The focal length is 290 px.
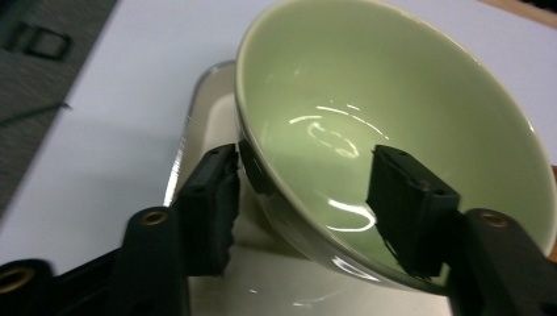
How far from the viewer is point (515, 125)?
118 mm

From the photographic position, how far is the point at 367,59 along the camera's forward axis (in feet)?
0.462

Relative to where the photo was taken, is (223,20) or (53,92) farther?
(53,92)

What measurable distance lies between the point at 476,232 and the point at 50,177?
0.487 feet

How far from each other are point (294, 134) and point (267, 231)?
0.049m

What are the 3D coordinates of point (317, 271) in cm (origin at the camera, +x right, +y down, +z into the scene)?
(1.7, 5.1, 12.8)

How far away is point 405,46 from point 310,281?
0.117m

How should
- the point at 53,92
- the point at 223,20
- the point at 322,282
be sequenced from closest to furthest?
the point at 322,282, the point at 223,20, the point at 53,92

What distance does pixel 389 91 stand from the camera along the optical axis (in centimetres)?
14.8

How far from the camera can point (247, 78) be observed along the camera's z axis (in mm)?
97

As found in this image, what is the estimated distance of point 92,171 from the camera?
12.2 centimetres

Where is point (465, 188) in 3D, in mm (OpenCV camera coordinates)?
(84, 14, 127)

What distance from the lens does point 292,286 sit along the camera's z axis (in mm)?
122

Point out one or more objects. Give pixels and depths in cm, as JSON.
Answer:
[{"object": "bowl", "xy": [396, 119], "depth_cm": 15.3}]

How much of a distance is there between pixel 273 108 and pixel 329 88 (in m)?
0.033

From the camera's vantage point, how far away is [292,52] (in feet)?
0.406

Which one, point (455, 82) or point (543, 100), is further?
point (543, 100)

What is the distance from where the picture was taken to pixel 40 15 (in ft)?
2.817
